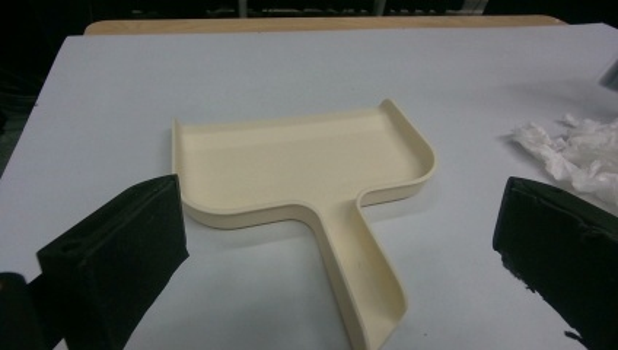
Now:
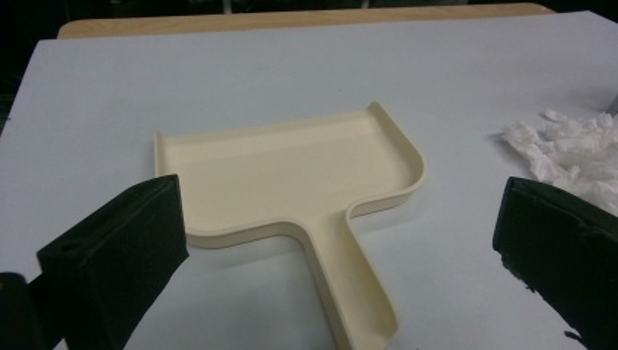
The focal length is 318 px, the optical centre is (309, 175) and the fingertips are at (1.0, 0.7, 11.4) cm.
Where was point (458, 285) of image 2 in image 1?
[467, 275]
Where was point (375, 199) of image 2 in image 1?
[386, 187]
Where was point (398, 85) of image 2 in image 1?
[410, 86]
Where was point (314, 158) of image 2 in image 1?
[326, 148]
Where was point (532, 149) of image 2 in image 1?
[545, 149]
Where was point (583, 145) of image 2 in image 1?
[598, 142]
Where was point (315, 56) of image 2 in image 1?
[329, 57]
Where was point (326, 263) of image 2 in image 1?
[337, 247]
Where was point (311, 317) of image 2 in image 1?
[320, 299]
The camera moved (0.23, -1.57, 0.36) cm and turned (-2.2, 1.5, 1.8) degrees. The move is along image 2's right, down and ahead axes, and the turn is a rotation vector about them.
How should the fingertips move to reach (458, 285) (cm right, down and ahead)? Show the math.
In image 1: (467, 275)
Lens distortion: small
Without the rotation = (467, 275) rotated by (2.2, -1.5, -1.8) degrees = (458, 256)
Parallax in y = 256 - 285 = -29 px
Pixels from centre = 256 - 175 = 81 px
Depth = (focal length · move down - pixels from centre · move ahead) / parallax = (318 · (-1.57) - 81 · 0.36) / (-29) = (-499.26 - 29.16) / (-29) = -528.42 / (-29) = 18.2 cm
Right of the camera = (x - centre x) · depth / focal length = (458 - 309) · 18.2 / 318 = 8.5 cm
Down from the camera = (y - centre y) · depth / focal length = (285 - 175) · 18.2 / 318 = 6.3 cm
From the fingertips = (right, down, depth) - fingertips = (8.5, 6.3, 18.2) - (1.0, 0.7, 11.4) = (7.5, 5.6, 6.8) cm
If I closed now, would that point be between the fingertips? no
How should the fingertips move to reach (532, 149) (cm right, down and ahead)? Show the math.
In image 1: (545, 149)
Lens distortion: small
Without the rotation = (545, 149) rotated by (2.2, -1.5, -1.8) degrees = (532, 130)
Parallax in y = 130 - 149 = -19 px
Pixels from centre = 130 - 175 = -45 px
Depth = (focal length · move down - pixels from centre · move ahead) / parallax = (318 · (-1.57) - (-45) · 0.36) / (-19) = (-499.26 - (-16.2)) / (-19) = -483.06 / (-19) = 25.4 cm
Right of the camera ≈ 18.1 cm
Down from the camera ≈ -2.1 cm
From the fingertips = (right, down, depth) - fingertips = (18.1, -2.1, 25.4) - (1.0, 0.7, 11.4) = (17.1, -2.8, 14.0) cm
If I closed now, would that point be between the fingertips? no
